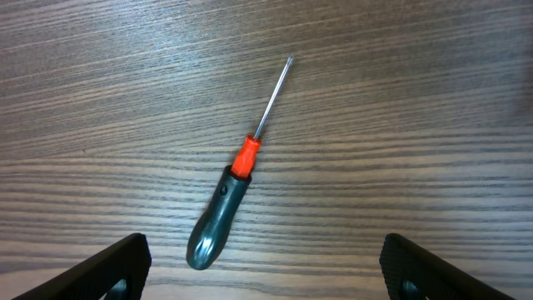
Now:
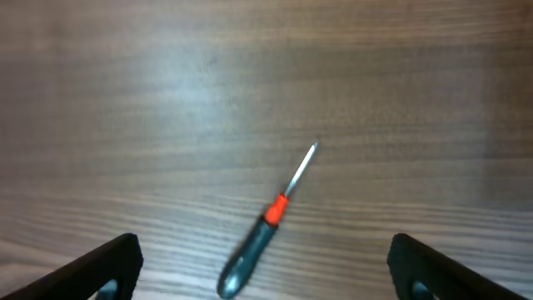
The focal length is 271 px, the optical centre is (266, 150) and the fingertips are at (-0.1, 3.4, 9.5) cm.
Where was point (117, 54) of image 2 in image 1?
out of view
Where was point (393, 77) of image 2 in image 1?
out of view
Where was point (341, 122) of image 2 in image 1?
[323, 24]
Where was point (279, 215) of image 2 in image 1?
[249, 165]
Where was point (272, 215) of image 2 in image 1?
[240, 166]
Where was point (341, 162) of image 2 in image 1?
[328, 83]
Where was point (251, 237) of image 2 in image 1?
[219, 196]
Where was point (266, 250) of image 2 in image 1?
[240, 207]
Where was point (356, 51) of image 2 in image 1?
out of view
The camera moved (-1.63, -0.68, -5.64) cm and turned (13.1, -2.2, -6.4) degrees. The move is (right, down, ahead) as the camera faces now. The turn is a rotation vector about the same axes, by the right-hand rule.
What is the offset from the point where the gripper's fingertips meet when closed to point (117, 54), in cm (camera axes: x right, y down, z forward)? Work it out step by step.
In image 1: out of view, so can't triangulate
Estimated depth ~ 22.9 cm
Right of the camera = (x - centre x) * depth / focal length = (117 - 266) * 22.9 / 271 = -12.6 cm
Down from the camera = (y - centre y) * depth / focal length = (54 - 150) * 22.9 / 271 = -8.1 cm
From the fingertips = (right, down, depth) - fingertips = (-12.6, -8.1, 22.9) - (-0.1, 3.4, 9.5) = (-12.5, -11.5, 13.4) cm
Between the fingers? no
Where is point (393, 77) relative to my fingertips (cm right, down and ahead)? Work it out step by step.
In image 1: out of view, so can't triangulate
Estimated depth ~ 19.9 cm
Right of the camera = (x - centre x) * depth / focal length = (393 - 266) * 19.9 / 271 = 9.3 cm
Down from the camera = (y - centre y) * depth / focal length = (77 - 150) * 19.9 / 271 = -5.4 cm
From the fingertips = (right, down, depth) - fingertips = (9.3, -5.4, 19.9) - (-0.1, 3.4, 9.5) = (9.4, -8.8, 10.4) cm
Between the fingers? no
